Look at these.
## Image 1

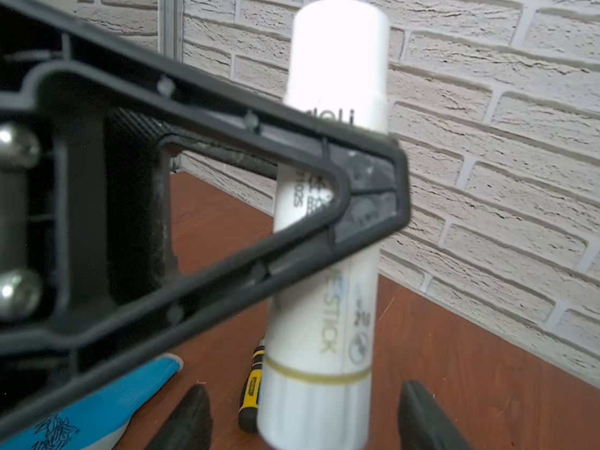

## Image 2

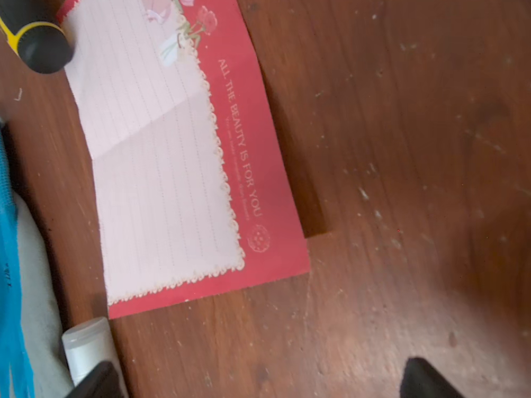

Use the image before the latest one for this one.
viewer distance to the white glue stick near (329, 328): 7 centimeters.
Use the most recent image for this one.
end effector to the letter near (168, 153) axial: 10 centimeters.
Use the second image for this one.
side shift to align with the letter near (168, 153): Left by 4 centimeters.
